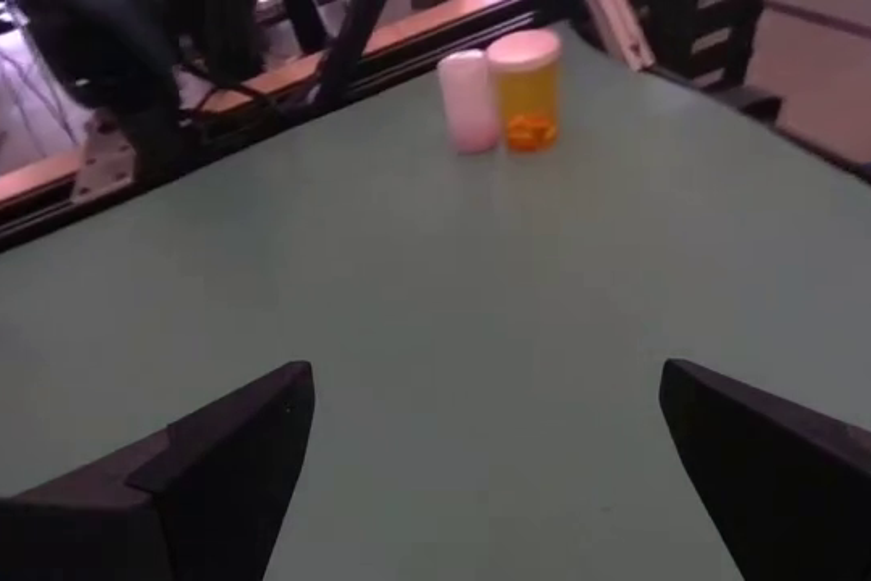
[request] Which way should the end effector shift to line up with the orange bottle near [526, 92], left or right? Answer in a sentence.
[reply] Relative to the gripper, the orange bottle near [526, 92] is on the right.
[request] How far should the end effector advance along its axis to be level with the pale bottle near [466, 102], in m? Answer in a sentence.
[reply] To be level with the pale bottle near [466, 102], the gripper must still advance 0.276 m.
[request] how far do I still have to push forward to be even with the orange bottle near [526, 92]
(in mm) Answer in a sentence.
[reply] Along where the gripper points, the separation between its tips and the orange bottle near [526, 92] is 258 mm.
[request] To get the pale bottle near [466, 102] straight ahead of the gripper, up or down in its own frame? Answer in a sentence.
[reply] For pointing at the pale bottle near [466, 102], the required vertical shift in the gripper's frame is up.
